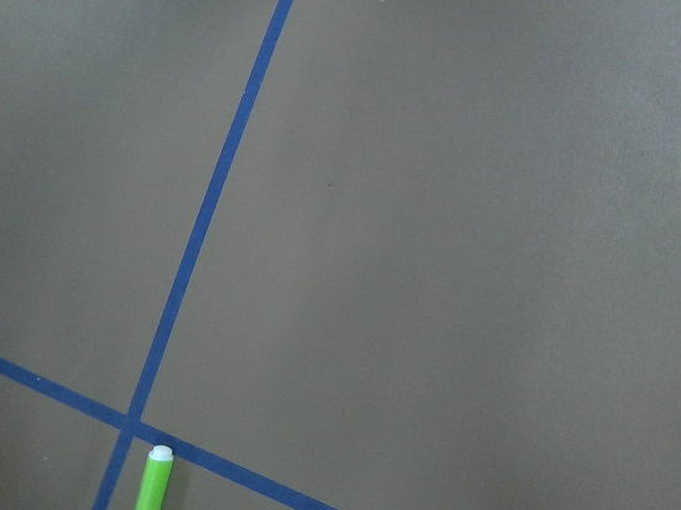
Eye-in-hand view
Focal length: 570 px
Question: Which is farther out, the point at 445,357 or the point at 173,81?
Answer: It would be the point at 173,81.

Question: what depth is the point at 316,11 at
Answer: About 38.4 centimetres from the camera.

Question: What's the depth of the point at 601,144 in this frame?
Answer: Looks like 33.1 centimetres.

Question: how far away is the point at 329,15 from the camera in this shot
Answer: 38.2 centimetres from the camera.

